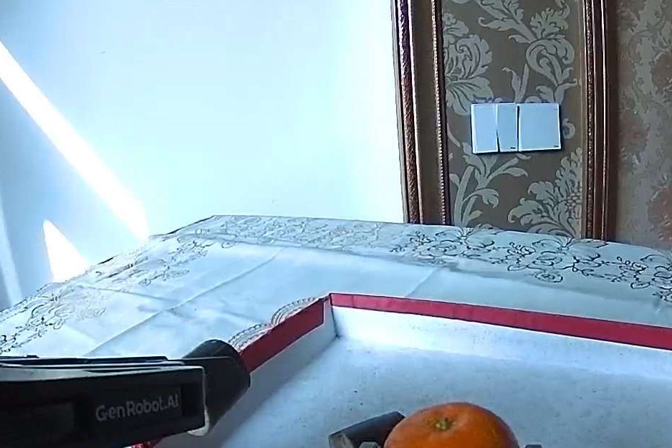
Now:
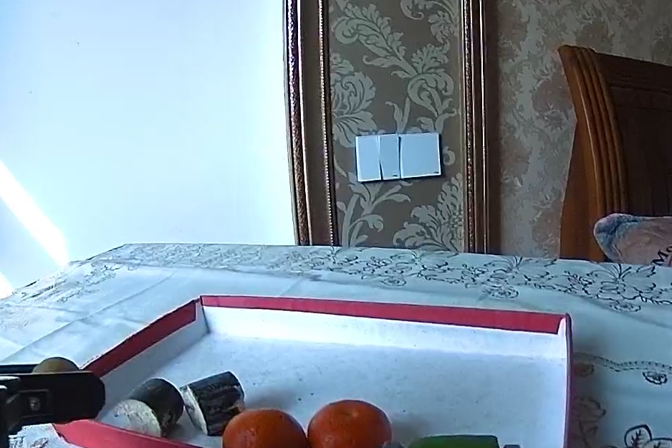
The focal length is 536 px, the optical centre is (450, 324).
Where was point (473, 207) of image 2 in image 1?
[593, 185]
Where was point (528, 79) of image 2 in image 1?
[647, 51]
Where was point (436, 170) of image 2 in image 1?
[556, 144]
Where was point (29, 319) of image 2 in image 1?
[107, 306]
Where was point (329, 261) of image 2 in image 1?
[461, 246]
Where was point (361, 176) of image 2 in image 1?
[476, 147]
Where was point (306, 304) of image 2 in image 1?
[472, 312]
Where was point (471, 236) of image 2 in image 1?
[589, 216]
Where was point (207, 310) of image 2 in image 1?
[338, 311]
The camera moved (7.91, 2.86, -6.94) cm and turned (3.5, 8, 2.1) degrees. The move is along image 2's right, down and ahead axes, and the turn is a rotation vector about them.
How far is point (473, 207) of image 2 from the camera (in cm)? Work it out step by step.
Match in image 1: (593, 185)
Lens distortion: too large to triangulate
Depth ≈ 111.7 cm
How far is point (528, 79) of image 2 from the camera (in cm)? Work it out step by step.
Match in image 1: (647, 51)
Lens distortion: too large to triangulate
Depth ≈ 112.6 cm
